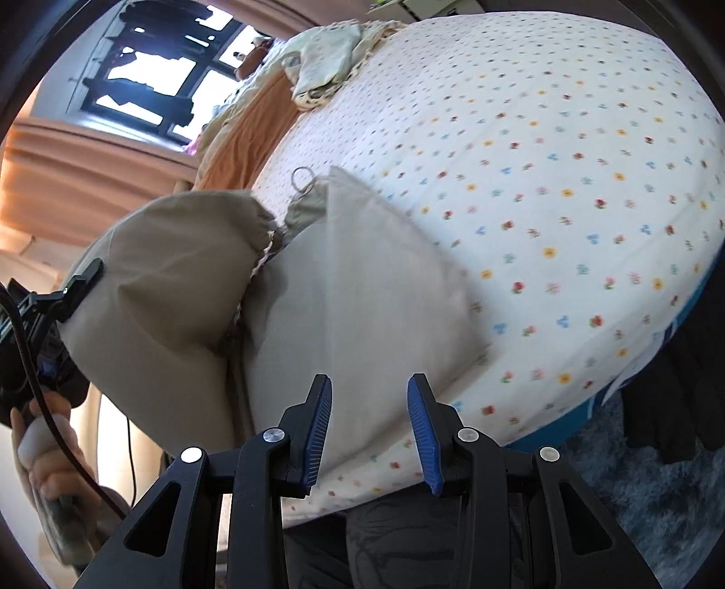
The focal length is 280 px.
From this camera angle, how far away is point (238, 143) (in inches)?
28.58

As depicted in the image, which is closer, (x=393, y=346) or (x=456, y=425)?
(x=456, y=425)

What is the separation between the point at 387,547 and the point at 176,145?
2.82 meters

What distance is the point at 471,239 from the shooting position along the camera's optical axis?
0.602ft

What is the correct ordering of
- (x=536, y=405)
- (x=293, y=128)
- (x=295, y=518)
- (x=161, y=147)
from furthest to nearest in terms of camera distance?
1. (x=161, y=147)
2. (x=293, y=128)
3. (x=295, y=518)
4. (x=536, y=405)

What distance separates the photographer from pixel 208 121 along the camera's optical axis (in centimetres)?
148.5

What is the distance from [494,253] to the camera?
0.553 feet

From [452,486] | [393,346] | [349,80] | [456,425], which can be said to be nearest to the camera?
[452,486]

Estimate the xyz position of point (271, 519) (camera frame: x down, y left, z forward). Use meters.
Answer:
(0.045, 0.021, 0.046)

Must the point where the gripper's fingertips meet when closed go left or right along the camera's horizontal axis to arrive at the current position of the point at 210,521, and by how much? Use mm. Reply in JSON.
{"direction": "left", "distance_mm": 43}

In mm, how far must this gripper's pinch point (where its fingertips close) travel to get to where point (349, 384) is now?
53

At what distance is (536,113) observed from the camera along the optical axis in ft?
0.50

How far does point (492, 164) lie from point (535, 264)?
92mm

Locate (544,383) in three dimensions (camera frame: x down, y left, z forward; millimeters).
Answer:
(40, -100, 130)

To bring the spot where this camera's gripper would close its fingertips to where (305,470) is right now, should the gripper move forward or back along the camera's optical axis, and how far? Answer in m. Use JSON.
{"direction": "back", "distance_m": 0.063}

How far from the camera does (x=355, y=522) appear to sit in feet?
0.73

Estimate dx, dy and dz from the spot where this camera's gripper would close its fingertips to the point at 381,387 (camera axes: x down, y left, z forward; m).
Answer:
(0.010, -0.009, 0.042)

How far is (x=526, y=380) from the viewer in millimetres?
137

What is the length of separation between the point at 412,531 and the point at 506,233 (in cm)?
25.4

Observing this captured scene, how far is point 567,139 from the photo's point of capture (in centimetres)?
13.4

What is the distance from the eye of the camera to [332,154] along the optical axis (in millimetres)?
392

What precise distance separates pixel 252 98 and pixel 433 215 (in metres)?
0.91

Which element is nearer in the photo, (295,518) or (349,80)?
(295,518)

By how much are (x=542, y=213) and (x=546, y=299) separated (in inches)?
2.32

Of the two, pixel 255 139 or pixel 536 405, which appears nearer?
pixel 536 405

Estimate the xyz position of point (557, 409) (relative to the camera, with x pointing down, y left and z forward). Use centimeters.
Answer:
(5.7, -11.3, 12.9)

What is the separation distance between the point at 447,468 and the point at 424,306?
11.7 cm
